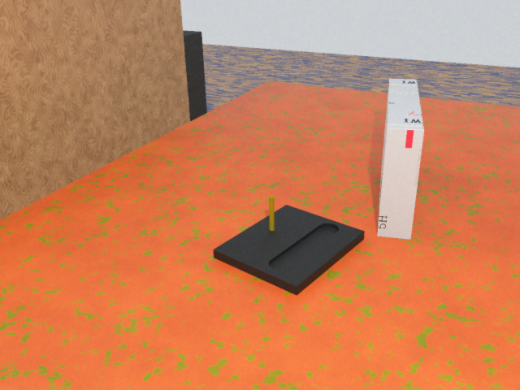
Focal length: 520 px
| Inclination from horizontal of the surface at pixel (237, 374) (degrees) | 0° |
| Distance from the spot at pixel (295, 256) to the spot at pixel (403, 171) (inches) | 4.9 inches |
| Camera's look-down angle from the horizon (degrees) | 26° |
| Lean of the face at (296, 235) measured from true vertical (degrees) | 89° |
